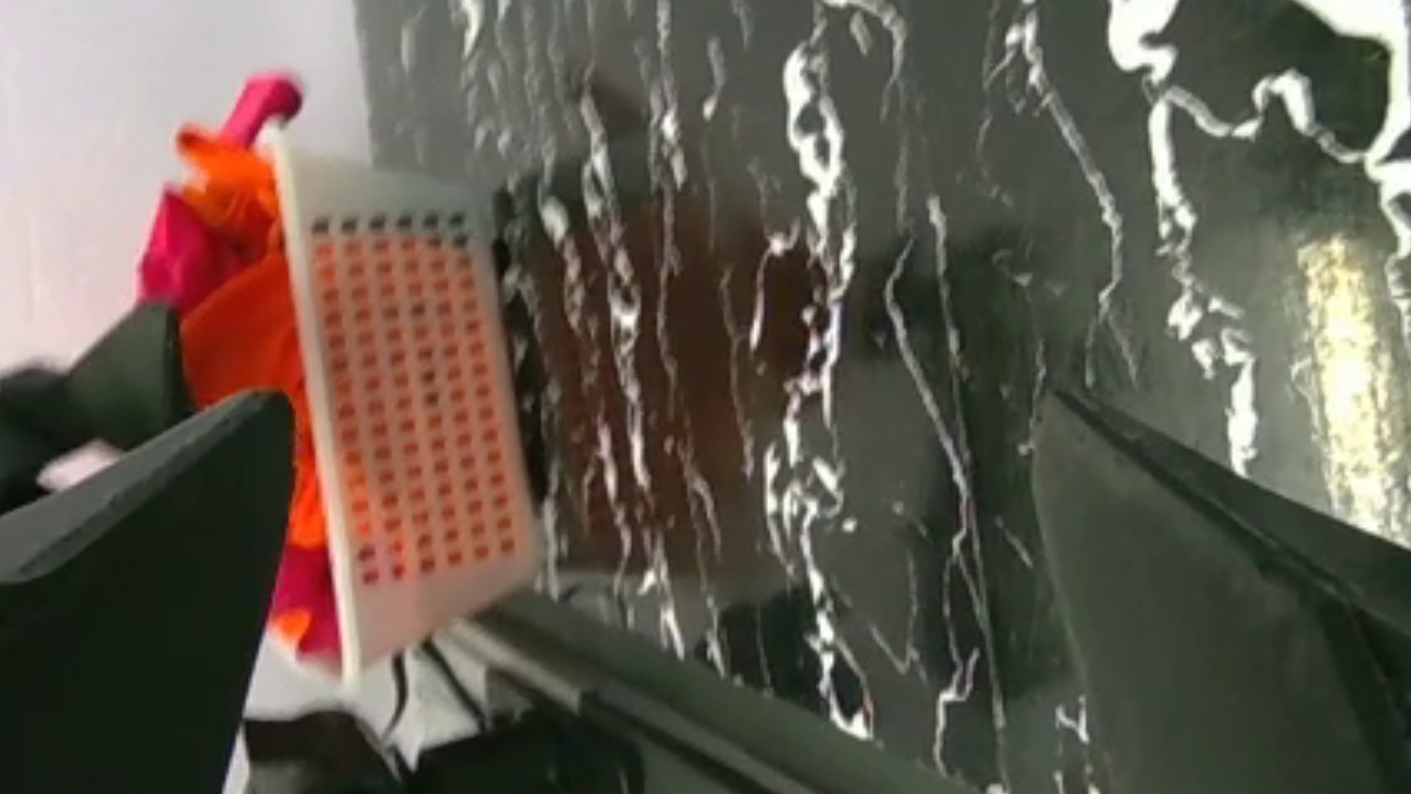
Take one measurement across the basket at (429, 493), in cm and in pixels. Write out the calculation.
Real span ≈ 20.9 cm
Edge pixels: (375, 172), (444, 625)
Span in the image = √((444 − 375)² + (625 − 172)²) = 458 px
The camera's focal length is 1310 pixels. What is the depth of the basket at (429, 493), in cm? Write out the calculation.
Distance from the camera = focal length × real span / span in the image = 1310 × 20.9 / 458 = 59.8 cm
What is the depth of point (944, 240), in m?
0.324
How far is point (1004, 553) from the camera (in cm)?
31.5
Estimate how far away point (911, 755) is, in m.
0.361
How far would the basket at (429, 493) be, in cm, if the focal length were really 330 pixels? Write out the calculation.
Distance from the camera = focal length × real span / span in the image = 330 × 20.9 / 458 = 15.1 cm
